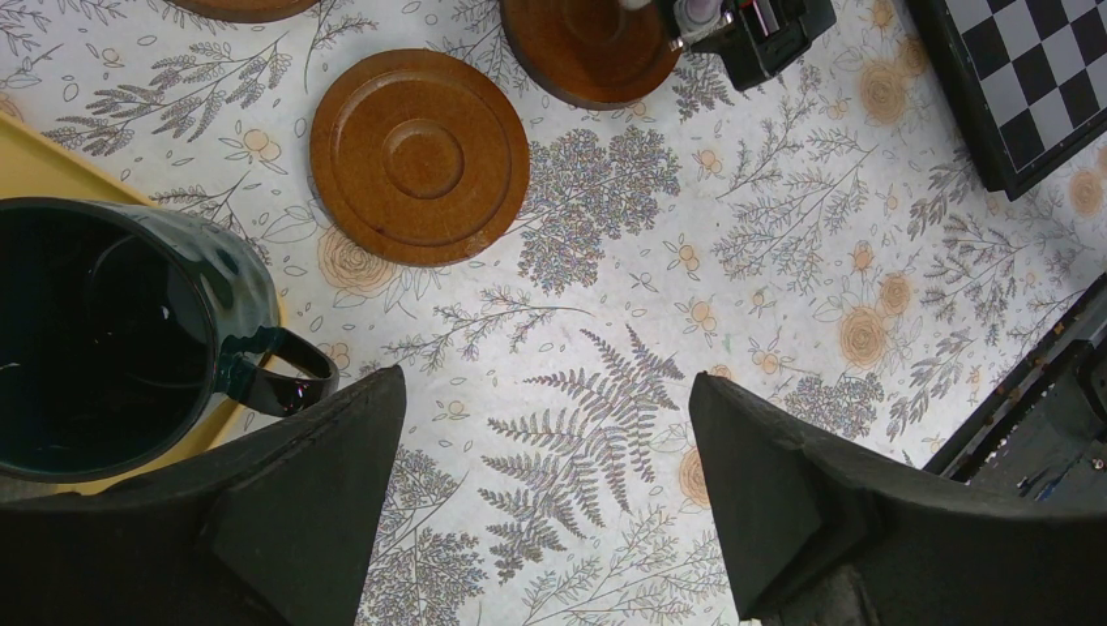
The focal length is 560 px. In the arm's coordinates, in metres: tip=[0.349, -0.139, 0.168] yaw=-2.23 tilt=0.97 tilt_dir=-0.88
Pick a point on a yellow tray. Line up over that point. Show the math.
Yellow tray: pixel (43, 170)
Spot straight below the gripper: (463, 371)
Error right in the image ≈ -0.183 m
Error up in the image ≈ 0.088 m
Image right, in the arm's axes = (cos(yaw), sin(yaw)) = (cos(-2.23), sin(-2.23)) = (-0.612, -0.790)
Image up, in the arm's axes = (-sin(yaw), cos(yaw)) = (0.790, -0.612)
Move = error right · image right + error up · image up = -0.183 · (-0.612, -0.790) + 0.088 · (0.790, -0.612) = (0.182, 0.091) m
Target = tip + move = (0.349, -0.139) + (0.182, 0.091) = (0.531, -0.048) m
Length of the move = √(0.182² + 0.091²) = 0.203 m
Lined up to begin with (within 0.02 m)? 0.203 ≥ 0.02, so no
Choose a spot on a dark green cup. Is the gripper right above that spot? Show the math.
Dark green cup: pixel (140, 313)
Spot straight below the gripper: (463, 371)
Error right in the image ≈ -0.145 m
Error up in the image ≈ 0.027 m
Image right, in the arm's axes = (cos(yaw), sin(yaw)) = (cos(-2.23), sin(-2.23)) = (-0.612, -0.790)
Image up, in the arm's axes = (-sin(yaw), cos(yaw)) = (0.790, -0.612)
Move = error right · image right + error up · image up = -0.145 · (-0.612, -0.790) + 0.027 · (0.790, -0.612) = (0.110, 0.098) m
Target = tip + move = (0.349, -0.139) + (0.110, 0.098) = (0.459, -0.041) m
Length of the move = √(0.110² + 0.098²) = 0.147 m
Lined up (within 0.02 m)? 0.147 ≥ 0.02, so no
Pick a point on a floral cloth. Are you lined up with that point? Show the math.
Floral cloth: pixel (763, 238)
Spot straight below the gripper: (463, 371)
Error right in the image ≈ 0.189 m
Error up in the image ≈ 0.083 m
Image right, in the arm's axes = (cos(yaw), sin(yaw)) = (cos(-2.23), sin(-2.23)) = (-0.612, -0.790)
Image up, in the arm's axes = (-sin(yaw), cos(yaw)) = (0.790, -0.612)
Move = error right · image right + error up · image up = 0.189 · (-0.612, -0.790) + 0.083 · (0.790, -0.612) = (-0.050, -0.200) m
Target = tip + move = (0.349, -0.139) + (-0.050, -0.200) = (0.299, -0.339) m
Length of the move = √((-0.050)² + (-0.200)²) = 0.206 m
Lined up (within 0.02 m)? 0.206 ≥ 0.02, so no
